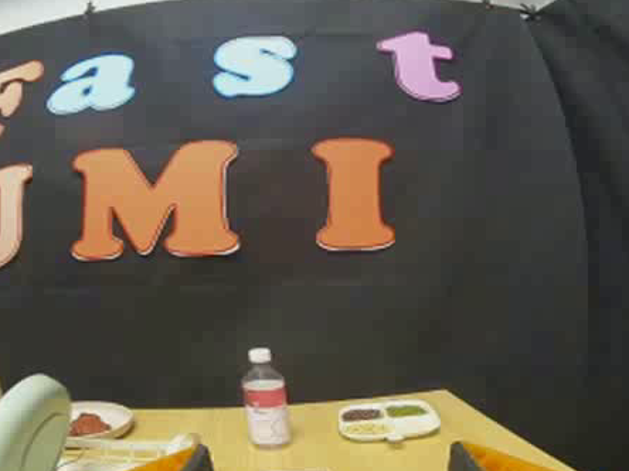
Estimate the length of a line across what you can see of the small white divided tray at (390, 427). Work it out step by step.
Actual size ≈ 16.9 cm
Edges: (337, 419), (439, 419)
Size in pixels = 439 − 337 = 102 px
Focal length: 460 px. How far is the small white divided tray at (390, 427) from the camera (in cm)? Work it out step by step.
Depth = focal length × actual size / size in pixels = 460 × 16.9 / 102 = 76.2 cm
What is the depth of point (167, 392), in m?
0.834
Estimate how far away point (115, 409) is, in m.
0.779
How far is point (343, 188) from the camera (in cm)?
87.2
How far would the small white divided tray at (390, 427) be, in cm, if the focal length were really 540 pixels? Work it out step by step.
Depth = focal length × actual size / size in pixels = 540 × 16.9 / 102 = 89.5 cm
